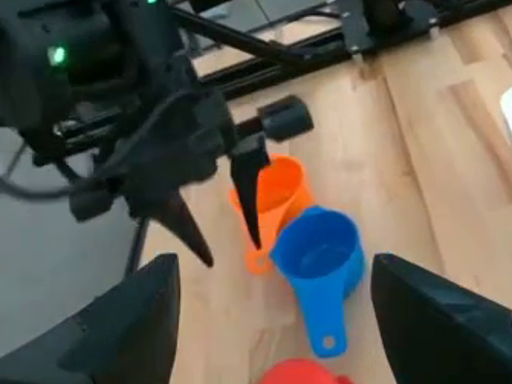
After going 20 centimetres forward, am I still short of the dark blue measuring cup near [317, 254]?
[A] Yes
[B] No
A
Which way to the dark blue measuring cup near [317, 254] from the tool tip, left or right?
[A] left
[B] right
B
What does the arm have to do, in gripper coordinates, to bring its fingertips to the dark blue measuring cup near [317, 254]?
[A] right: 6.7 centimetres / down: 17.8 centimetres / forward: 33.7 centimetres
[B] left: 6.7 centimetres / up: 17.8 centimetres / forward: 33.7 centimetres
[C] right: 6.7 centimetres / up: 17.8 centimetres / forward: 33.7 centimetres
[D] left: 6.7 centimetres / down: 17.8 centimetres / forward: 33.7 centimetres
A
